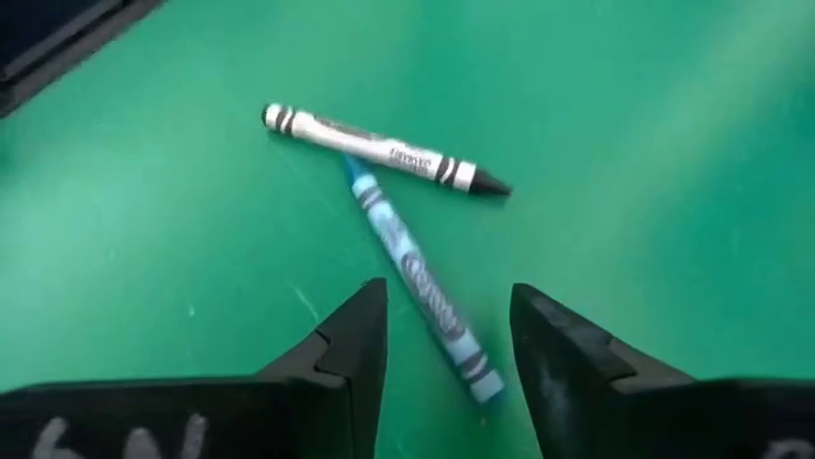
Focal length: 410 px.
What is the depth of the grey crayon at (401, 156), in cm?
14.7
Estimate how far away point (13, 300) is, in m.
0.13
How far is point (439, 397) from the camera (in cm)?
11.5
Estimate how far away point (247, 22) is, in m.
0.18
